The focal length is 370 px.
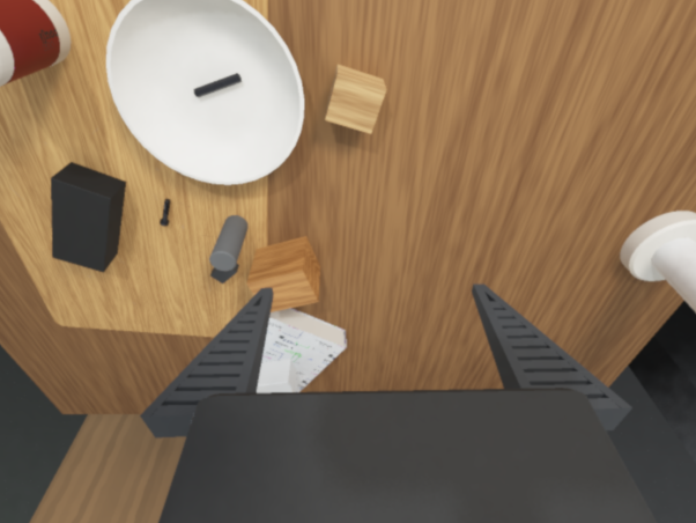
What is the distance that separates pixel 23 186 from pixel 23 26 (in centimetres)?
19.0

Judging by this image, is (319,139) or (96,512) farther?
(96,512)

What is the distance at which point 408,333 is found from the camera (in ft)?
1.797

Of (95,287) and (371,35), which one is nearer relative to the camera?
(371,35)

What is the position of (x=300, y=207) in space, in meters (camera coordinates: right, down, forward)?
(-0.052, -0.059, 0.406)

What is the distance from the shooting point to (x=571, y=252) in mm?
454

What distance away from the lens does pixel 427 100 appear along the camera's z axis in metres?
0.336

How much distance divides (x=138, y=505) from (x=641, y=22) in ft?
3.033

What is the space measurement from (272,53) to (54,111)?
8.28 inches

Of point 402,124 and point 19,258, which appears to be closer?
point 402,124

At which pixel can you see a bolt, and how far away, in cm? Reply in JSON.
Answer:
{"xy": [165, 213], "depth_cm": 39.8}

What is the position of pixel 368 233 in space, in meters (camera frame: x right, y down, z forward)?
(0.023, -0.033, 0.430)

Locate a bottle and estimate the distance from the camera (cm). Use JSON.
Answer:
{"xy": [16, 35], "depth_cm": 24.7}

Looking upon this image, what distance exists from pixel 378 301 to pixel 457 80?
28.2cm

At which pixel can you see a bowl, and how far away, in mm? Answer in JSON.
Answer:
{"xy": [195, 53], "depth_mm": 304}

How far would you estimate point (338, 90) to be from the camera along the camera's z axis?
299 millimetres

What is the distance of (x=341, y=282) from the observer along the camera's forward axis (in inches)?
18.88

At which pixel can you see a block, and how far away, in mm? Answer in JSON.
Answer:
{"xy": [355, 98], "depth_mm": 304}

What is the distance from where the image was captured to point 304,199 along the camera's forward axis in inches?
15.74

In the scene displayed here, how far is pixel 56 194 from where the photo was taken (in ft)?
1.149

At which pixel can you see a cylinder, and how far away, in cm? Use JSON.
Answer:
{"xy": [229, 243], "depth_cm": 37.0}

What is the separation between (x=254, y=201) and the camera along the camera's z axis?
39.9cm
